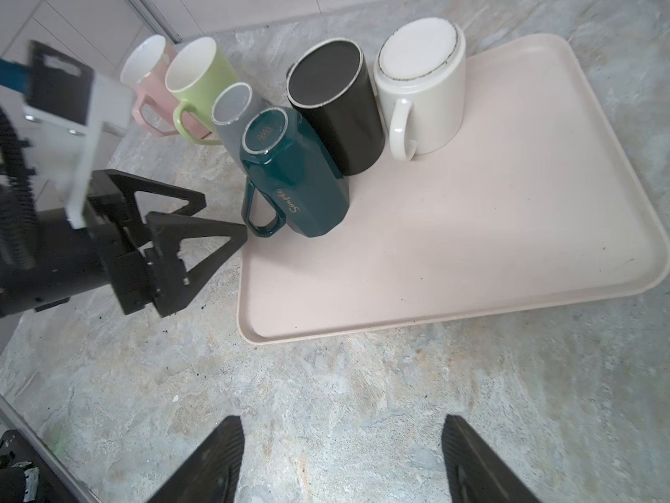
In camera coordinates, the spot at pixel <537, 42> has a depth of 31.0 cm.
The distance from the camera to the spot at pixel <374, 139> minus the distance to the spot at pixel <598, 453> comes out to 13.3 cm.
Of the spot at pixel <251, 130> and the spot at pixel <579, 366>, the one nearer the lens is the spot at pixel <579, 366>.
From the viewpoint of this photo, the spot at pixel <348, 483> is 22.8 cm away.
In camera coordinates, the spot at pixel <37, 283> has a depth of 17.6 cm.
